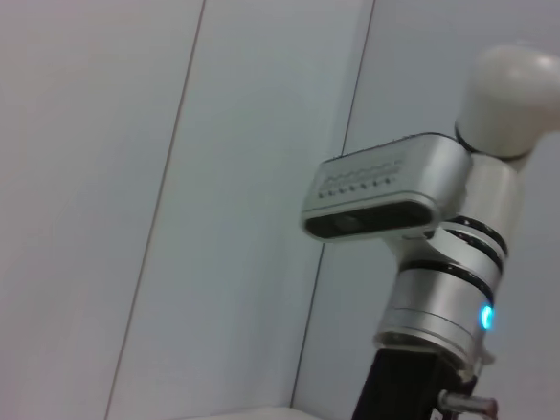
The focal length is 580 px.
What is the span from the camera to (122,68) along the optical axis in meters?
0.56

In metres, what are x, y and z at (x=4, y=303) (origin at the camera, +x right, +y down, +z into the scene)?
(-0.230, 0.078, 0.485)

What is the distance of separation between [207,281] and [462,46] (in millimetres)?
516

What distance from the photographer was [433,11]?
91.4 cm

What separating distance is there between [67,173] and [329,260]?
0.50 meters

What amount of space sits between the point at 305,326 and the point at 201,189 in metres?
0.35

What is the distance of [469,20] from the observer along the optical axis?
880mm

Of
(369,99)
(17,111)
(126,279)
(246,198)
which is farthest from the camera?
(369,99)

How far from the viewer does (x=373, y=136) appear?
925 mm

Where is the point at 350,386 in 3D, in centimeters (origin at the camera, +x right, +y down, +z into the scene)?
(10.5, 26.3, 86.8)

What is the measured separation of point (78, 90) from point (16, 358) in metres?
0.24

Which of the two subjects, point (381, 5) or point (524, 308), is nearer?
point (524, 308)

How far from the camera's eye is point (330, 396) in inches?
34.70

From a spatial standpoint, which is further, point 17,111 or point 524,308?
point 524,308

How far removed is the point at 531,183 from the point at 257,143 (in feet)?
1.21

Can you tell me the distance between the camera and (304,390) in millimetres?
905

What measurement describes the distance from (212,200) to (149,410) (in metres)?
0.25

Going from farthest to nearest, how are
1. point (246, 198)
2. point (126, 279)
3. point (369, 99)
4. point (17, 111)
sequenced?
point (369, 99) → point (246, 198) → point (126, 279) → point (17, 111)

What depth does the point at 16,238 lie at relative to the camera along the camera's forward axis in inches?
19.22

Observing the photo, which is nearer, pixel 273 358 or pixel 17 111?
pixel 17 111

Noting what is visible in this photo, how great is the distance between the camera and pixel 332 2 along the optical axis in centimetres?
88.0

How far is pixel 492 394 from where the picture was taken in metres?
0.77

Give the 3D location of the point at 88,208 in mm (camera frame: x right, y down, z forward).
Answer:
(-180, -2, 546)
